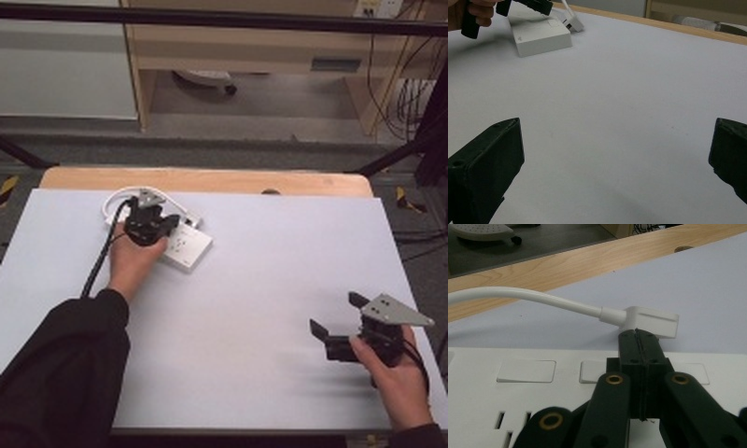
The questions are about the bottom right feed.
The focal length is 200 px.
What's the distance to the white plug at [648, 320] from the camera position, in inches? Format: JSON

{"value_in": 5.0}

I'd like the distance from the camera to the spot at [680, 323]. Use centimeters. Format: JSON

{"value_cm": 17.3}

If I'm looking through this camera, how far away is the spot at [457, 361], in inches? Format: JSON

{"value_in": 4.7}

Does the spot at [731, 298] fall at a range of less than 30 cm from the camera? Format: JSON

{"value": true}

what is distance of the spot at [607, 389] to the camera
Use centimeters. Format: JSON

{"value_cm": 6.6}

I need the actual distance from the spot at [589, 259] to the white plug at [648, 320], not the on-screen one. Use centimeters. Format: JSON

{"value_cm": 17.9}

